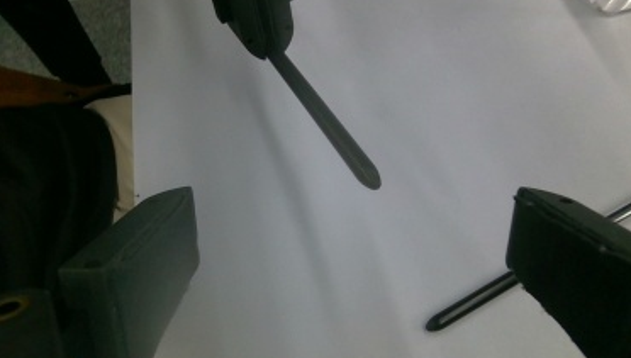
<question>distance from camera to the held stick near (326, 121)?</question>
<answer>13.8 cm</answer>
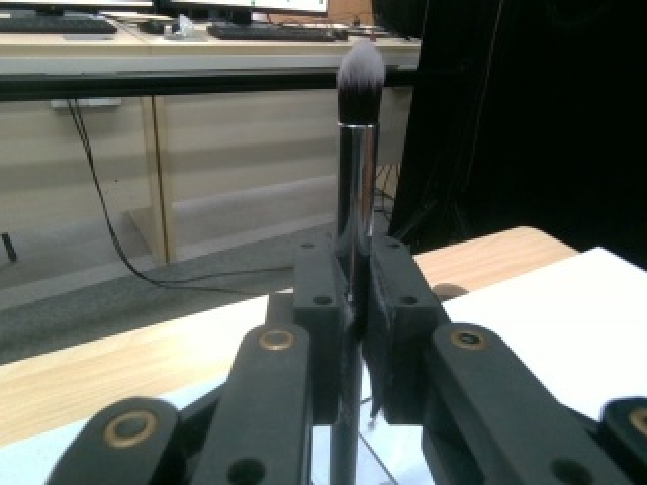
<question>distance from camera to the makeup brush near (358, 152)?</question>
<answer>8.7 cm</answer>
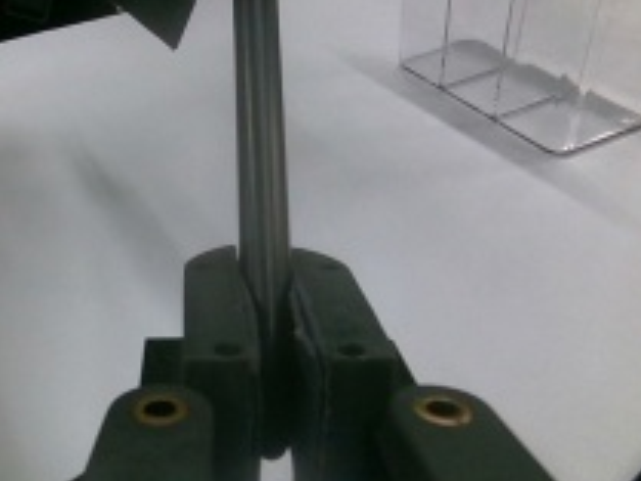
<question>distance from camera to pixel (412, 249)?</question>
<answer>28.2 cm</answer>
